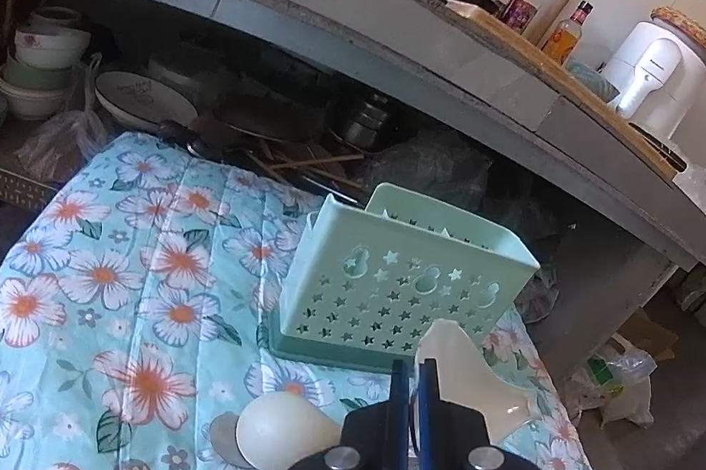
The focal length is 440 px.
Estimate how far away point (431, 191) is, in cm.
75.5
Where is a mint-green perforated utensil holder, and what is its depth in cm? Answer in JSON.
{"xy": [370, 279], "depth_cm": 32.2}
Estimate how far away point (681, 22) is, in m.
0.759
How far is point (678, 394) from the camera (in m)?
2.236
